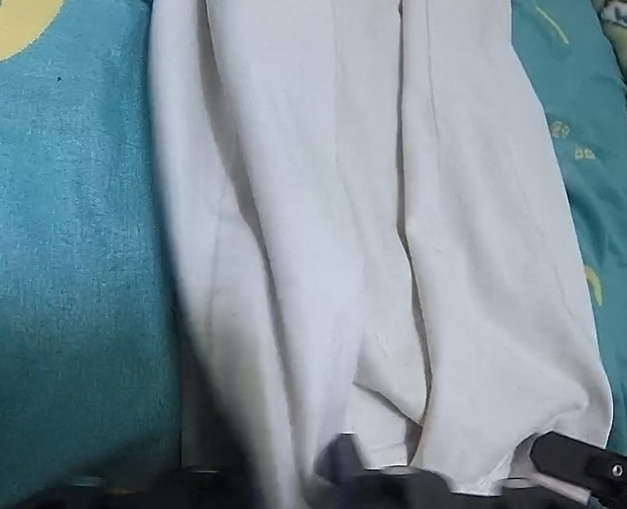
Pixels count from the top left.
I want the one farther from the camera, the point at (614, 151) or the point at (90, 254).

point at (614, 151)

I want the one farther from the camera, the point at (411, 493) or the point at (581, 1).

point at (581, 1)

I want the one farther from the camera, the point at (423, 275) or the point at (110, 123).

point at (423, 275)

